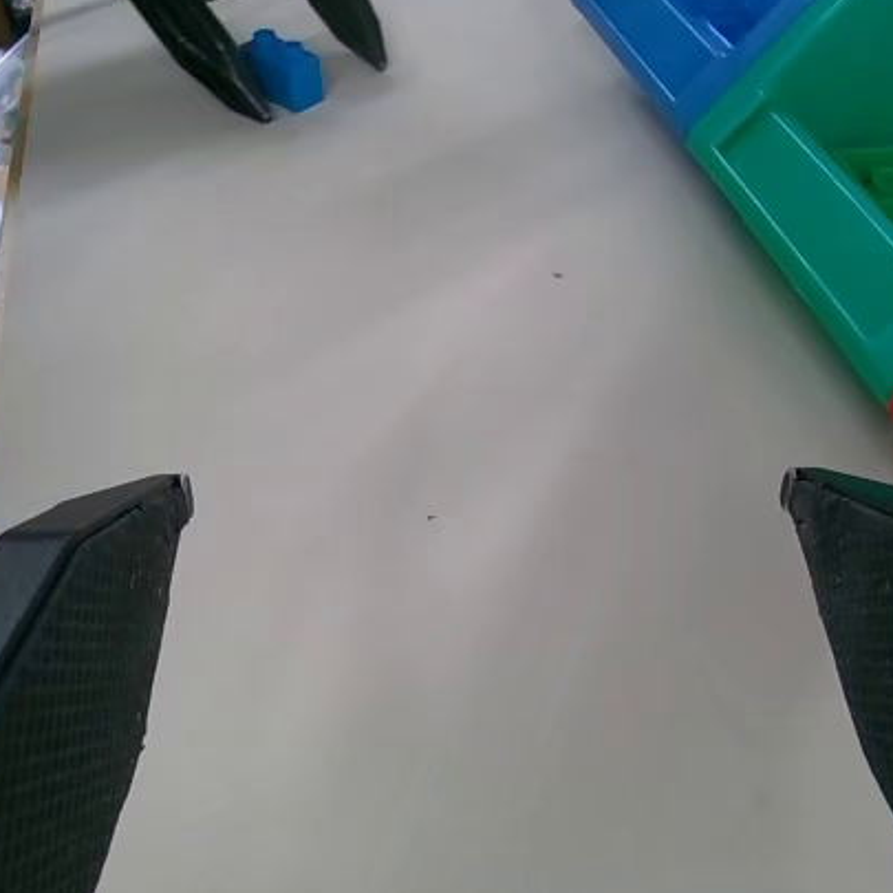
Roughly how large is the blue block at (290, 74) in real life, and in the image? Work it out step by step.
True size ≈ 3.2 cm
Edges: (267, 30), (307, 106)
Size in pixels = sqrt((307 - 267)^2 + (106 - 30)^2) = 86 px
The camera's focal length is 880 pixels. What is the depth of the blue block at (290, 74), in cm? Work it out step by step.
Depth = focal length * true size / size in pixels = 880 * 3.2 / 86 = 32.7 cm
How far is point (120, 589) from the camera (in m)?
0.081
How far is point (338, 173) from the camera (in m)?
0.334
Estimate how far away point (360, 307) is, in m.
0.282
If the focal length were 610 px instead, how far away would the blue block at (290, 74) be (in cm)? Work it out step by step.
Depth = focal length * true size / size in pixels = 610 * 3.2 / 86 = 22.7 cm
